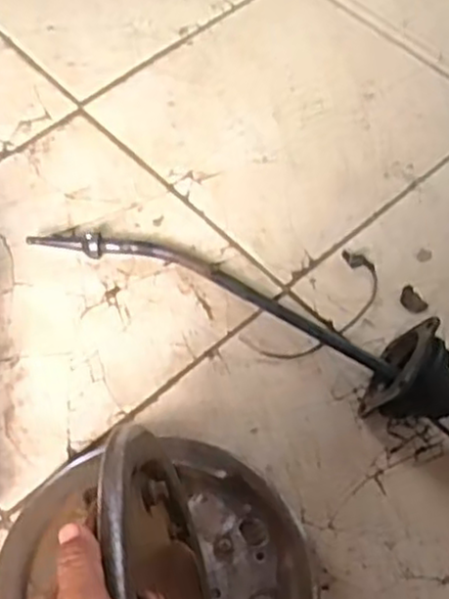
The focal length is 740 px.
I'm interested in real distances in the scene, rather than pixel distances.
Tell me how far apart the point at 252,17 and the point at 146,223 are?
0.360 m

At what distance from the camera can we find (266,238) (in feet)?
2.928

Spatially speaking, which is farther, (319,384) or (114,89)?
(114,89)

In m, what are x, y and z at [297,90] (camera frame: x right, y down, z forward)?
(0.095, -0.269, 0.994)

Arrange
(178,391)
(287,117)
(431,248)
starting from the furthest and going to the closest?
(287,117) > (431,248) > (178,391)

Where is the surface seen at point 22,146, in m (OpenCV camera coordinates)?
(-0.258, -0.194, 0.973)

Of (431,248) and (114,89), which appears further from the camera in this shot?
(114,89)

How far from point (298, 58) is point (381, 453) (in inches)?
21.61

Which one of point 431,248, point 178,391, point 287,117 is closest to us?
point 178,391

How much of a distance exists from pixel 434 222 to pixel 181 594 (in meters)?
0.590

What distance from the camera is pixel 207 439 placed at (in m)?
0.765

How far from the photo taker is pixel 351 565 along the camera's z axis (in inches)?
27.43

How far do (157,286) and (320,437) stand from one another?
25.9cm

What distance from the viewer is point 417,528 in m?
0.716

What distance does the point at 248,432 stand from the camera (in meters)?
0.771

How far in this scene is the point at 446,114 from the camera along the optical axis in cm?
97.2

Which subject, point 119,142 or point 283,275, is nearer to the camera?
point 283,275

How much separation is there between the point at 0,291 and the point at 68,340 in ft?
0.350

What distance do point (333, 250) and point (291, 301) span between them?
0.285 ft

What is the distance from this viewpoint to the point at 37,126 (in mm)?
986

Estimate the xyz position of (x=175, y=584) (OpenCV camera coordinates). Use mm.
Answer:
(-32, 187, 469)

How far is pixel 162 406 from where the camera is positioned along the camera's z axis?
30.96 inches

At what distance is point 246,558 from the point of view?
0.682 meters
